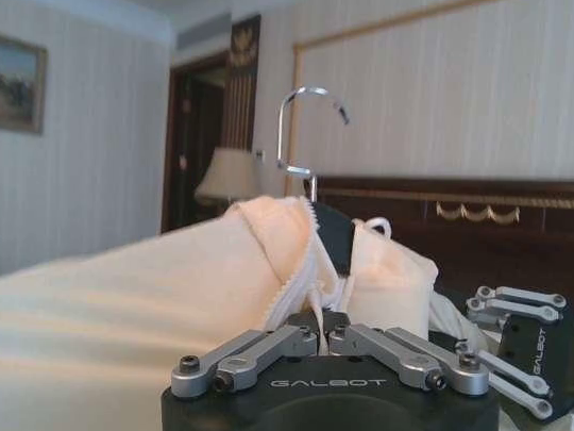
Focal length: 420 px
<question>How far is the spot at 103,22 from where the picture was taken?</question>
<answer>3.23 meters</answer>
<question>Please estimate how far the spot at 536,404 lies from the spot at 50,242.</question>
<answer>3.43 meters</answer>
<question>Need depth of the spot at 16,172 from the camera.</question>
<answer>2.91 meters</answer>
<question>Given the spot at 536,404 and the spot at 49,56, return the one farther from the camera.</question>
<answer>the spot at 49,56</answer>
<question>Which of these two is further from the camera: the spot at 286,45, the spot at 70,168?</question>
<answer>the spot at 70,168</answer>
